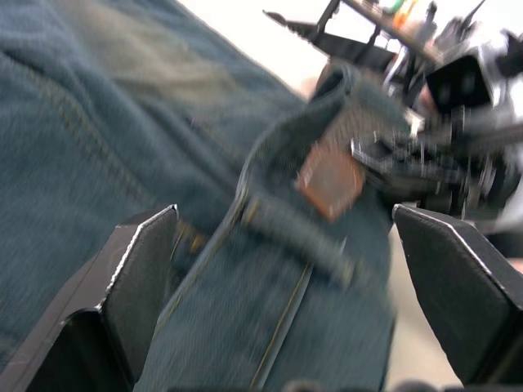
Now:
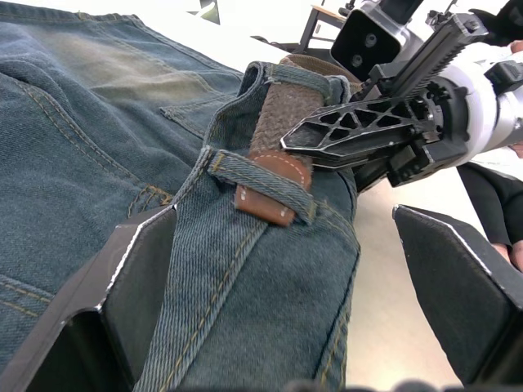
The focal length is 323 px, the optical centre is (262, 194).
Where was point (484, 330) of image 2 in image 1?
on the gripper
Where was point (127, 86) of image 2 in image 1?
[152, 82]
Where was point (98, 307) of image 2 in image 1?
on the gripper
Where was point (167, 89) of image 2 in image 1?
[192, 85]
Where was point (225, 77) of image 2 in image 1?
[252, 75]
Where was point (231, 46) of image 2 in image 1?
[256, 29]
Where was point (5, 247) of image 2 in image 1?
out of view
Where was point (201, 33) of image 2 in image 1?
[225, 8]
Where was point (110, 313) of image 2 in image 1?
on the gripper
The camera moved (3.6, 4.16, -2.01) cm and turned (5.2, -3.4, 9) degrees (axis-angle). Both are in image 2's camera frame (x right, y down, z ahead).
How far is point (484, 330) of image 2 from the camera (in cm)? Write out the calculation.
Same point in image 1: it moves with the camera, so can't triangulate
Depth by eye ≈ 6.4 cm
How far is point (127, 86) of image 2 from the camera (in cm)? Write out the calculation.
Same point in image 1: (152, 82)
Lens distortion: small
Without the rotation = (152, 82) rotated by (-5.2, 3.4, -9) degrees = (162, 132)
Parallax in y = 132 - 86 = 46 px
Pixels from centre = 132 - 194 = -62 px
Depth = (focal length * move down - pixels from centre * move ahead) / parallax = (323 * 4.16 - (-62) * (-2.01)) / 46 = (1343.68 - 124.62) / 46 = 1219.06 / 46 = 26.5 cm
